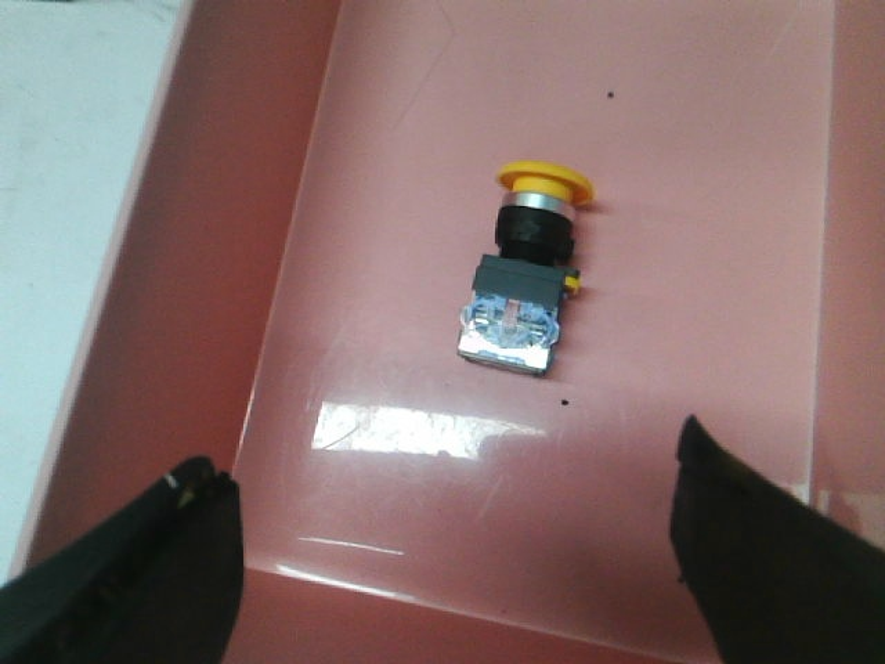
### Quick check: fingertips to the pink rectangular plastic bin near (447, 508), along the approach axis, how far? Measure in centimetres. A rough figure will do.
About 12 centimetres.

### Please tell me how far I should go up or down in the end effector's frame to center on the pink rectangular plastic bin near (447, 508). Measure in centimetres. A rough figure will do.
Down 9 centimetres.

